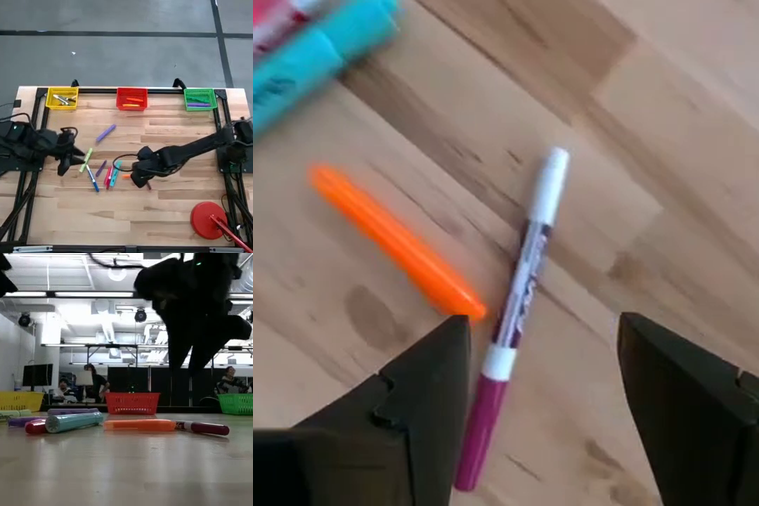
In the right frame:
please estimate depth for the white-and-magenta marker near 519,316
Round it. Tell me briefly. The camera is 17 cm from the white-and-magenta marker near 519,316.
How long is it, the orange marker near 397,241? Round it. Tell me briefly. around 9 cm
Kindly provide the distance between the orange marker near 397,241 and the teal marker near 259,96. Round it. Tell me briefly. It comes to 8 cm.
